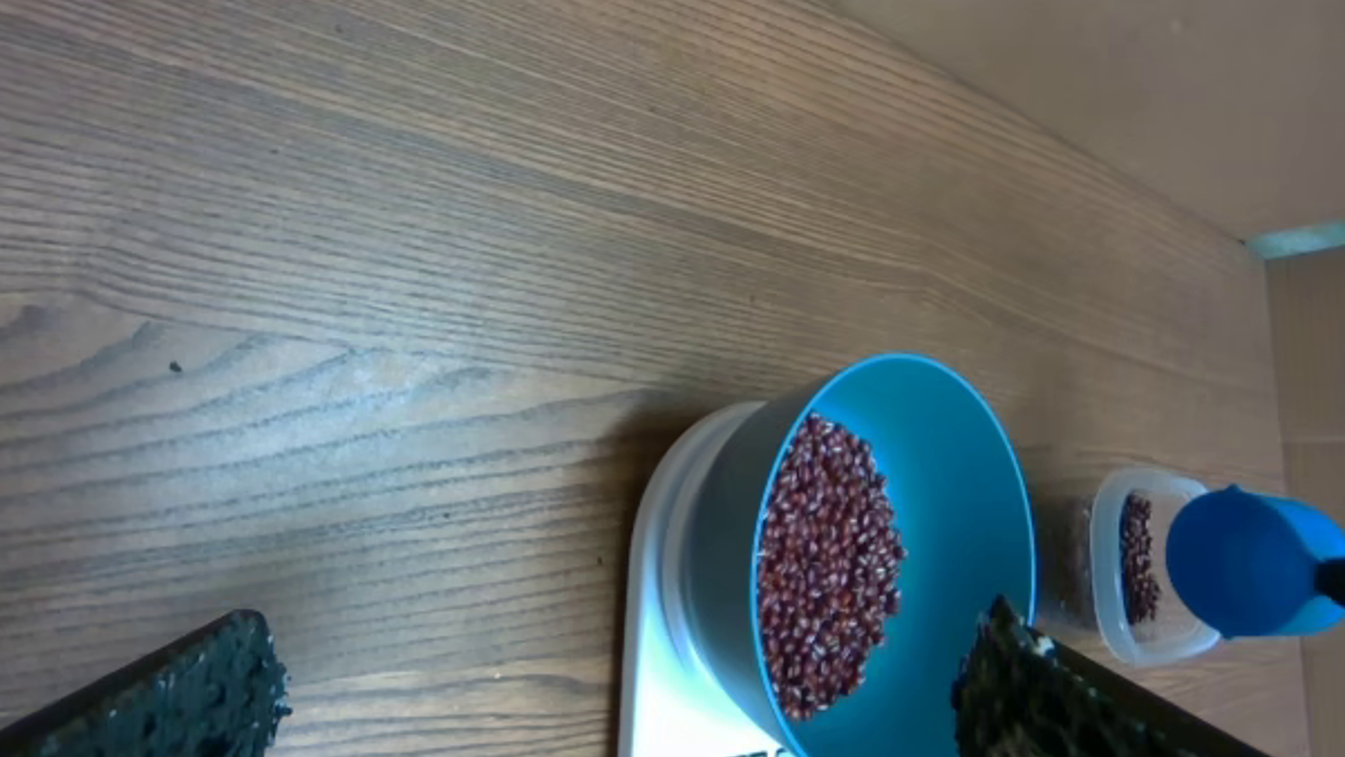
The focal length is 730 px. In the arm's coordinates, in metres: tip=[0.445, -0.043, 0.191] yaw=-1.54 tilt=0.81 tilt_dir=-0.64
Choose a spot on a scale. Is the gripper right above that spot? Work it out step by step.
Scale: pixel (694, 751)
Going straight down, the gripper lands at: (326, 555)
Offset right in the picture ≈ 0.149 m
Offset up in the picture ≈ -0.086 m
Picture right, in the arm's axes = (cos(yaw), sin(yaw)) = (cos(-1.54), sin(-1.54)) = (0.031, -1.000)
Picture up, in the arm's axes = (-sin(yaw), cos(yaw)) = (1.000, 0.031)
Move = offset right × picture right + offset up × picture up = 0.149 × (0.031, -1.000) + (-0.086) × (1.000, 0.031) = (-0.081, -0.152) m
Goal = tip + move = (0.445, -0.043) + (-0.081, -0.152) = (0.364, -0.195) m
Length of the move = √((-0.081)² + (-0.152)²) = 0.172 m
Lined up (within 0.02 m)? 0.172 ≥ 0.02, so no
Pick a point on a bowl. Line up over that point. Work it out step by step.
Bowl: pixel (873, 744)
Going straight down, the gripper lands at: (326, 555)
Offset right in the picture ≈ 0.203 m
Offset up in the picture ≈ -0.078 m
Picture right, in the arm's axes = (cos(yaw), sin(yaw)) = (cos(-1.54), sin(-1.54)) = (0.031, -1.000)
Picture up, in the arm's axes = (-sin(yaw), cos(yaw)) = (1.000, 0.031)
Move = offset right × picture right + offset up × picture up = 0.203 × (0.031, -1.000) + (-0.078) × (1.000, 0.031) = (-0.072, -0.205) m
Goal = tip + move = (0.445, -0.043) + (-0.072, -0.205) = (0.373, -0.248) m
Length of the move = √((-0.072)² + (-0.205)²) = 0.217 m
Already lined up (within 0.02 m)? 0.217 ≥ 0.02, so no
